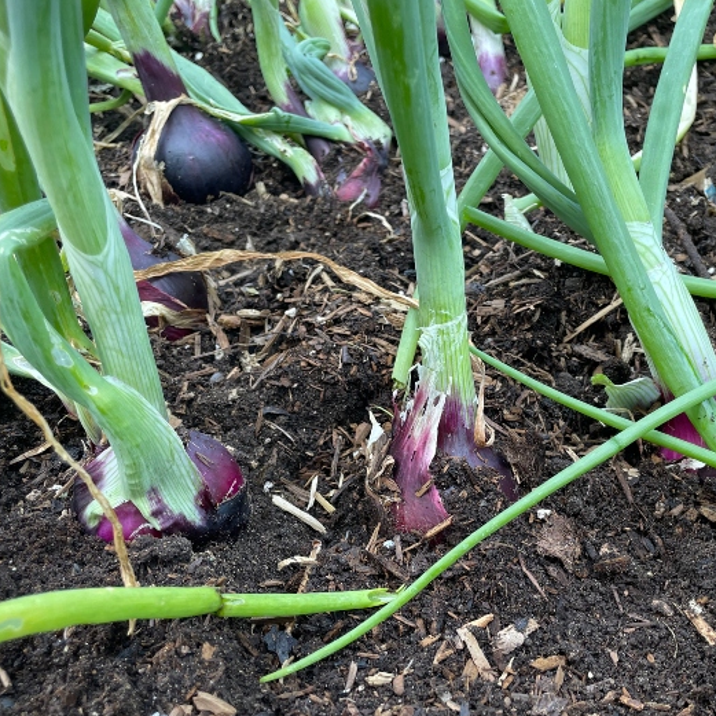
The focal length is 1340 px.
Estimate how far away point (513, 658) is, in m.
0.406
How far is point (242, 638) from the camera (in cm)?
40.7
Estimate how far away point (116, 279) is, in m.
0.389
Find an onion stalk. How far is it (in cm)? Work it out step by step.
Position in the image: (215, 103)
Edges: (88, 40), (327, 186)
Apparent size = sqrt((327 - 88)^2 + (186 - 40)^2) = 280 px
True size ≈ 13.0 cm
Distance = focal length * true size / apparent size = 1340 * 13.0 / 280 = 62.2 cm
